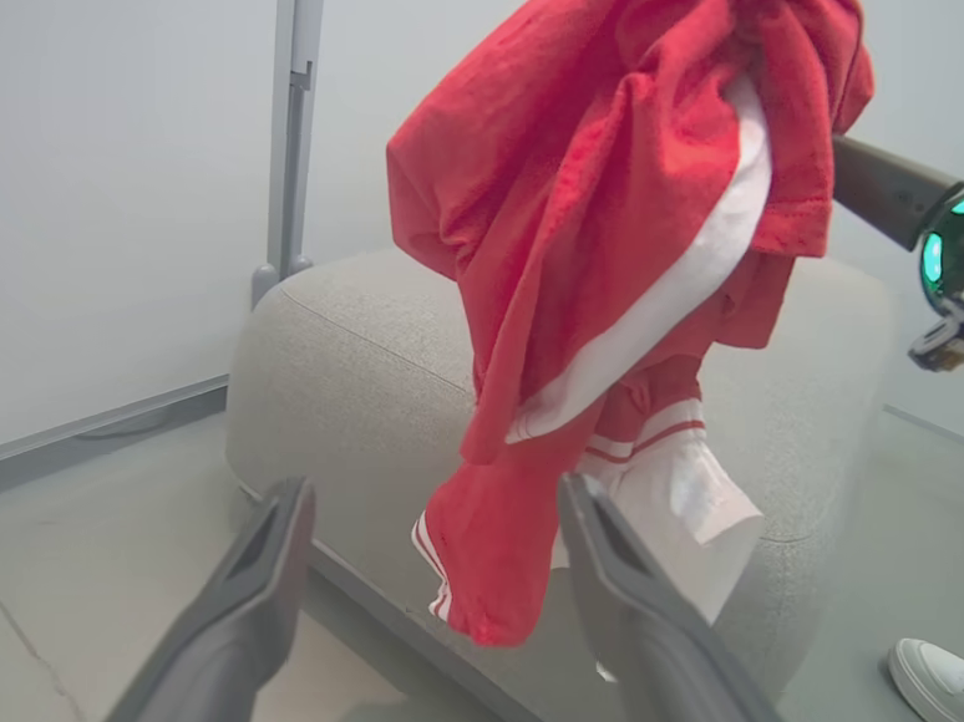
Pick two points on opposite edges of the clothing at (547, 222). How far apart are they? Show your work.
Physical size ≈ 13.7 cm
Opposite edges: (413, 113), (705, 350)
Size in pixels = sqrt((705 - 413)^2 + (350 - 113)^2) = 376 px
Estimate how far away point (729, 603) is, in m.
0.37
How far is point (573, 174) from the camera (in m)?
0.18
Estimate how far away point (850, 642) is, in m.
0.76
